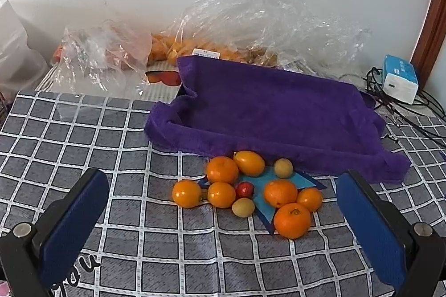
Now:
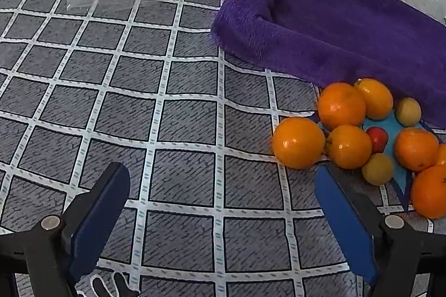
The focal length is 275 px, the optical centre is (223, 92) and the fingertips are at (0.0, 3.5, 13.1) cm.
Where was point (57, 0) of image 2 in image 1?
[52, 110]
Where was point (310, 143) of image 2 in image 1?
[192, 194]
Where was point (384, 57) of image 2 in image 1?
[281, 127]
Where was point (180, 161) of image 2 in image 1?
[123, 204]
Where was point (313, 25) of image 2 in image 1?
[222, 114]
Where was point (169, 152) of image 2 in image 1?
[118, 200]
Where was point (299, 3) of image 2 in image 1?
[215, 98]
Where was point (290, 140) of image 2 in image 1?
[180, 193]
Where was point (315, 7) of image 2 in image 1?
[229, 97]
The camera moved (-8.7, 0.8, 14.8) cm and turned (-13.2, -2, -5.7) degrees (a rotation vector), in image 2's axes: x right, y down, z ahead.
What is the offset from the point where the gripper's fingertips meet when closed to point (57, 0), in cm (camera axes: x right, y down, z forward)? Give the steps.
Same point in image 1: (52, 110)
Lens distortion: too large to triangulate
Estimated depth ~ 23.1 cm
Right of the camera ~ -16.9 cm
Down from the camera ~ -9.4 cm
From the fingertips = (right, down, depth) - fingertips = (-16.9, -9.4, 23.1) - (0.0, 3.5, 13.1) = (-16.9, -12.9, 10.0) cm
Would the fingertips close on that exact spot? no
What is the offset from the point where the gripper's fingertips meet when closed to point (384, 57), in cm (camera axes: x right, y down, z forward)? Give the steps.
Same point in image 1: (281, 127)
Lens distortion: too large to triangulate
Estimated depth ~ 27.8 cm
Right of the camera ~ 18.7 cm
Down from the camera ~ -4.1 cm
From the fingertips = (right, down, depth) - fingertips = (18.7, -4.1, 27.8) - (0.0, 3.5, 13.1) = (18.7, -7.6, 14.7) cm
Would the fingertips close on that exact spot? no
